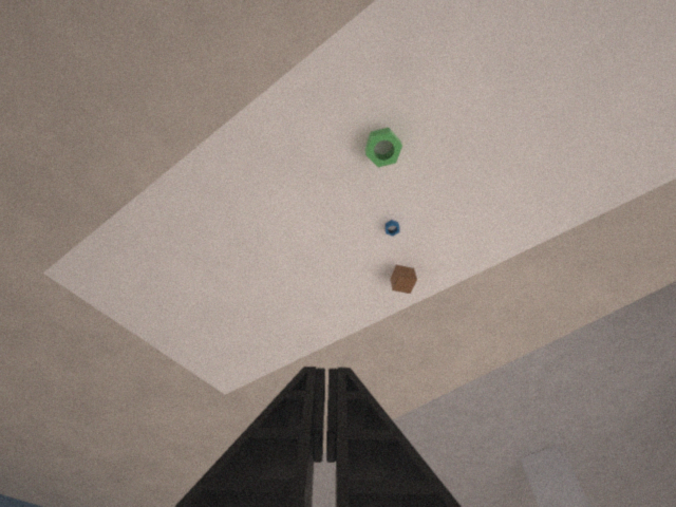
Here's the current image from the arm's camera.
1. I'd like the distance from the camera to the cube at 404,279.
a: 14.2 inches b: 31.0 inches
a
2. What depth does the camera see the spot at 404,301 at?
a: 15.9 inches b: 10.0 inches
a
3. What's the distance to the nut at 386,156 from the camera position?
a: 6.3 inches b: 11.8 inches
b
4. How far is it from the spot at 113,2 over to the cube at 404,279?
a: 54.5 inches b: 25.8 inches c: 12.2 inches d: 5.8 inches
c
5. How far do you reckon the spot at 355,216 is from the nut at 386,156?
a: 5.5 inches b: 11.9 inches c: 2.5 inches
c
